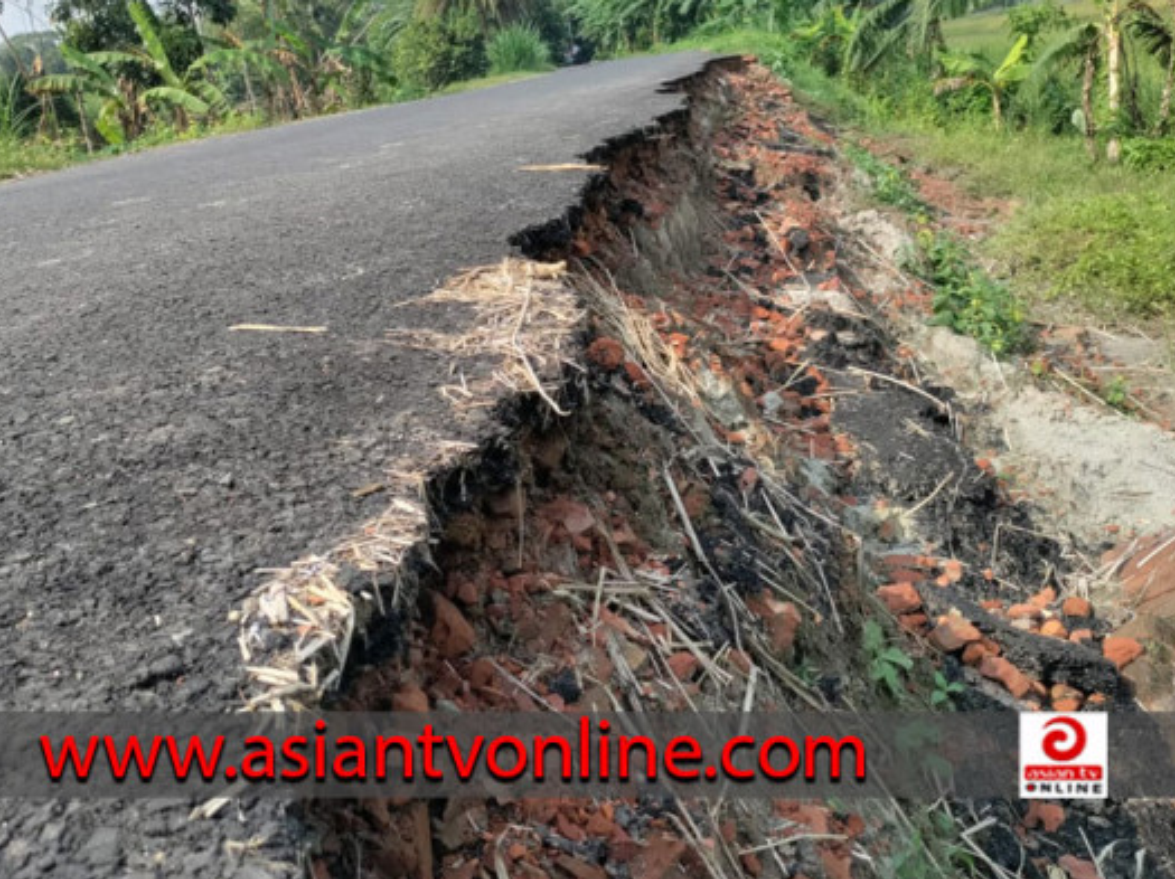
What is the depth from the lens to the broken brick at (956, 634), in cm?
304.5
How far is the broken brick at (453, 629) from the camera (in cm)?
161.4
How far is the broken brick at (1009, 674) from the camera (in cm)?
298.2
